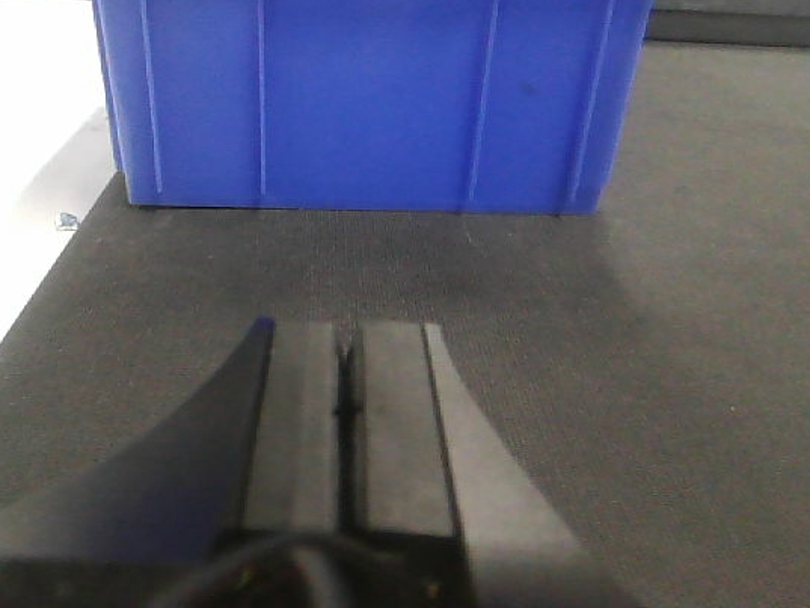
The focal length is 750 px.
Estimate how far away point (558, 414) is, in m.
0.322
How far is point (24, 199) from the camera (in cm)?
54.6
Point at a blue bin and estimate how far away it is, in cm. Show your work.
Position in the image: (311, 50)
Opposite edges: (101, 47), (635, 57)
Span in the image = √((635 − 101)² + (57 − 47)²) = 534 px
True span ≈ 31.7 cm
Depth = focal length × true span / span in the image = 750 × 31.7 / 534 = 44.5 cm
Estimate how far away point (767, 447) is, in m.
0.309
